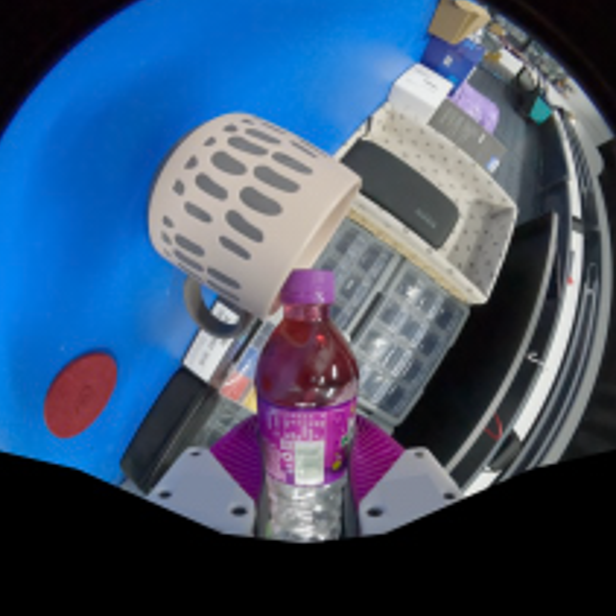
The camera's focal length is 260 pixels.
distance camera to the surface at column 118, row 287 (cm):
12.5
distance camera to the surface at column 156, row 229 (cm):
10.4
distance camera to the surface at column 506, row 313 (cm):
39.9
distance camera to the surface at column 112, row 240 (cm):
10.0
